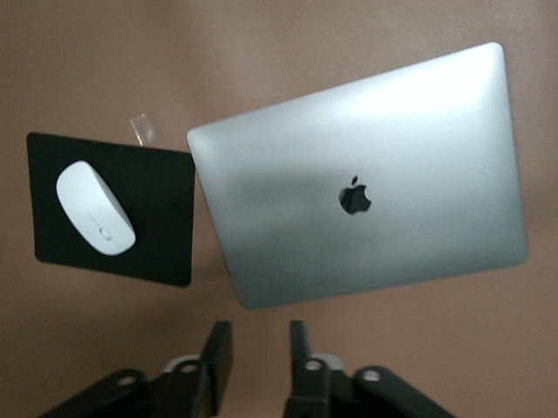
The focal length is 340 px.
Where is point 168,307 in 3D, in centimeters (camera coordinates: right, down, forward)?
(-13.9, 11.7, 41.5)

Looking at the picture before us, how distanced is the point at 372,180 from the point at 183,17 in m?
0.25

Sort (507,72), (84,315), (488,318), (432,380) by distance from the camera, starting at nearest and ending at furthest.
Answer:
1. (507,72)
2. (488,318)
3. (432,380)
4. (84,315)

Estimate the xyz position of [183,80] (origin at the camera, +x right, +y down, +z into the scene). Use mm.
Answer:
(-101, -136, 345)

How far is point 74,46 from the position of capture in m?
0.35

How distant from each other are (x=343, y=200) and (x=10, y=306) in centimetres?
46.6

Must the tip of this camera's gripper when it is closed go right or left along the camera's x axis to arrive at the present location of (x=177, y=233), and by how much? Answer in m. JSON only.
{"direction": "left", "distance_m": 0.110}

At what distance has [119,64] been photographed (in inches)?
13.80

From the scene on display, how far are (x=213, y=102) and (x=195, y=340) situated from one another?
0.28 m

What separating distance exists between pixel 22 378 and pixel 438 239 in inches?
23.25

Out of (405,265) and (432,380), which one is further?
(432,380)

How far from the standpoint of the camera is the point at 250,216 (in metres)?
0.36

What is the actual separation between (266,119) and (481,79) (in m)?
0.20

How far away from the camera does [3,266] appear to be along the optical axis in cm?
43.9

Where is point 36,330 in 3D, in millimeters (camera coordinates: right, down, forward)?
(-336, 161, 458)

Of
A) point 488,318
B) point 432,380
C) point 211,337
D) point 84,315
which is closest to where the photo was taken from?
point 211,337

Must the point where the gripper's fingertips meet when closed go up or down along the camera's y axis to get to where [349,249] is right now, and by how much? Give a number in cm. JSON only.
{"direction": "up", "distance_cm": 2.4}

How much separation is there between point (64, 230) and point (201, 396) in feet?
1.30

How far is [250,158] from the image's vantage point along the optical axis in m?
0.35

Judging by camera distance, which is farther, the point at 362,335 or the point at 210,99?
the point at 362,335

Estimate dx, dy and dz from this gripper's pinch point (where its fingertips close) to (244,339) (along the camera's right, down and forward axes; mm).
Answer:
(-35, 92, 245)

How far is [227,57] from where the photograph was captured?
13.09 inches

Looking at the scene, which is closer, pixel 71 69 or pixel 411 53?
pixel 411 53

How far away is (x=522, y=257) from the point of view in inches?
13.04

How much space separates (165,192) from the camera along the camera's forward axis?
37.8 centimetres

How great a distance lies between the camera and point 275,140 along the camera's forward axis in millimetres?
338

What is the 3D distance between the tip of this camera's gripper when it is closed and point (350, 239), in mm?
208
